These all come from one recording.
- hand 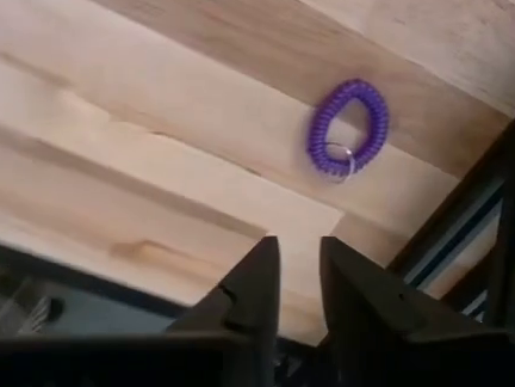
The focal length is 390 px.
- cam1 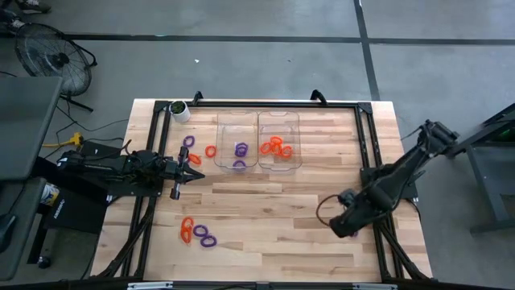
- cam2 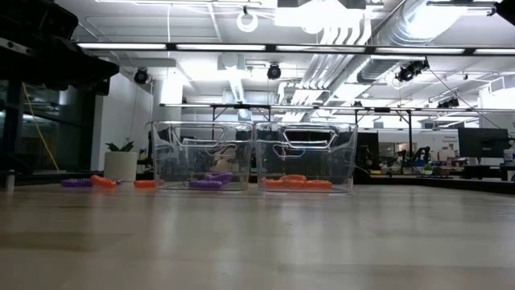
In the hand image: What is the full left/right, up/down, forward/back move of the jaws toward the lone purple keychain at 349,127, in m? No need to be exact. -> Right 0.04 metres, up 0.01 metres, forward 0.13 metres
